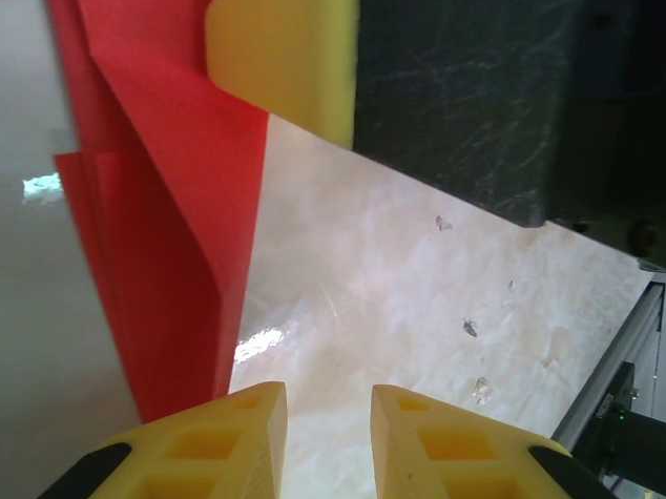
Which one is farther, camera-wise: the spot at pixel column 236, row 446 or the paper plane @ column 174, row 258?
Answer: the paper plane @ column 174, row 258
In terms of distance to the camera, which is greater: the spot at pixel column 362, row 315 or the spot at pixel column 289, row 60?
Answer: the spot at pixel column 362, row 315
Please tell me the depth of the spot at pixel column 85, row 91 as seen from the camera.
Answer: about 0.07 m
